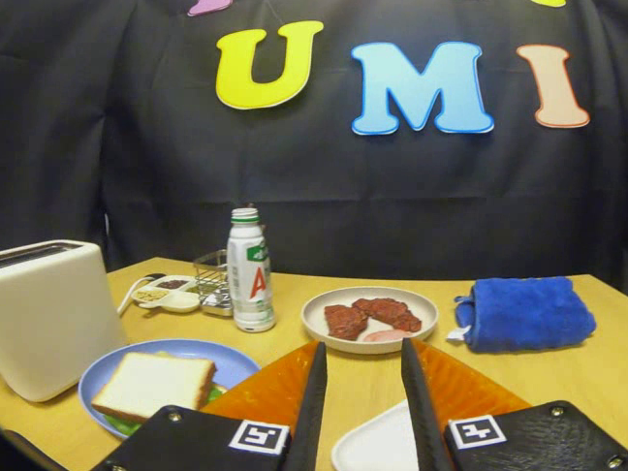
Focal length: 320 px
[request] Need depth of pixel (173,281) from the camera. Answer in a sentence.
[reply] It's about 64 cm away.
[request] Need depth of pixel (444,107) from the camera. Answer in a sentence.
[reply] It's about 67 cm away.
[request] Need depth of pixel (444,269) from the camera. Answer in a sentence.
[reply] It's about 73 cm away.
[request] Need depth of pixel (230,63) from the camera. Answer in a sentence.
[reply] It's about 78 cm away.
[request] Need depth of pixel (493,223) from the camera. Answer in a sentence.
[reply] It's about 68 cm away.
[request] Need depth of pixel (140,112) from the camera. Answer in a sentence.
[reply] It's about 83 cm away.
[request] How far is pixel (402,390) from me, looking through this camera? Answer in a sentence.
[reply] It's 31 cm away.
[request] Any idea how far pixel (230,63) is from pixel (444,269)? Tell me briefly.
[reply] Around 88 cm.
